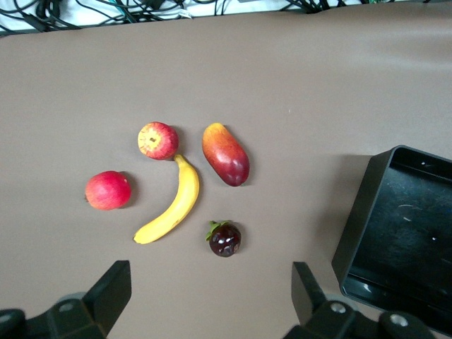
(1) Depth to the banana at <154, 229>, please.
A) 51.5 cm B) 29.2 cm C) 160.5 cm D) 90.9 cm
Solution: A
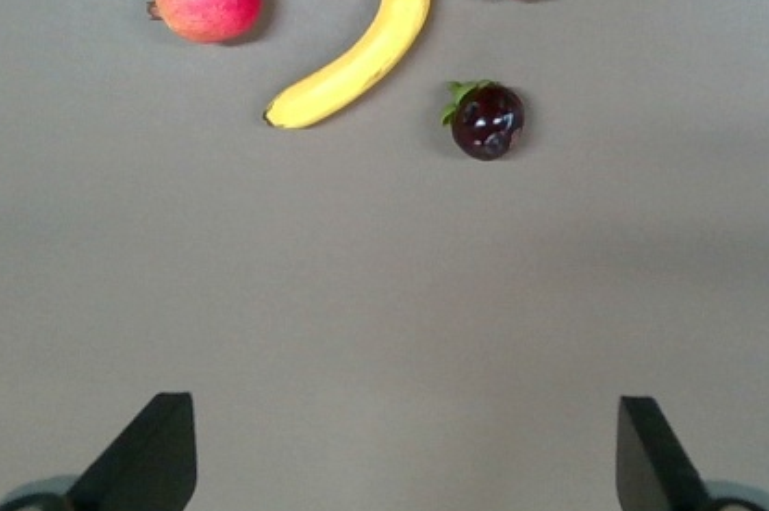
(2) Depth to the yellow banana at <330, 87>, please.
A) 57.2 cm B) 27.3 cm
Solution: A
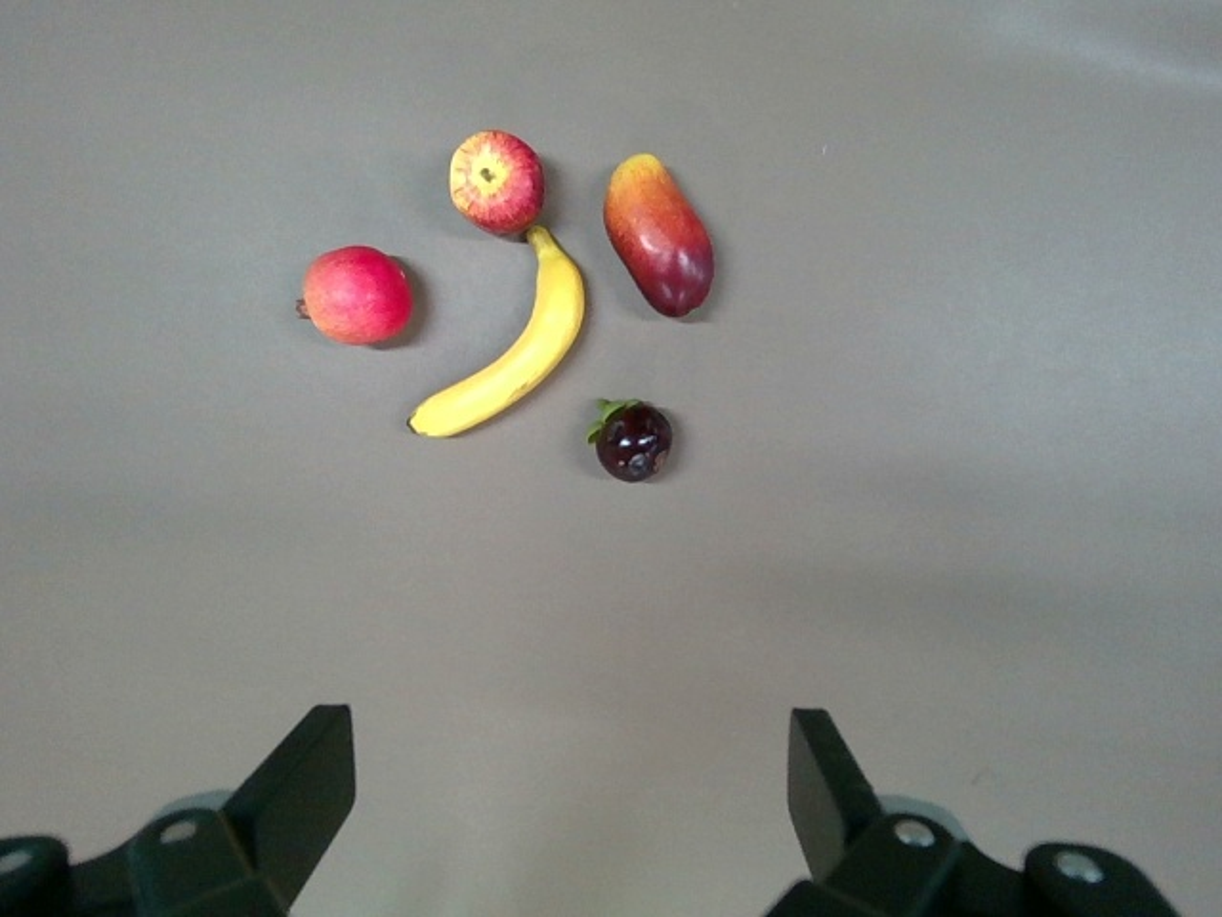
(3) Depth to the apple at <493, 163>, please.
A) 52.6 cm B) 28.3 cm
Solution: A
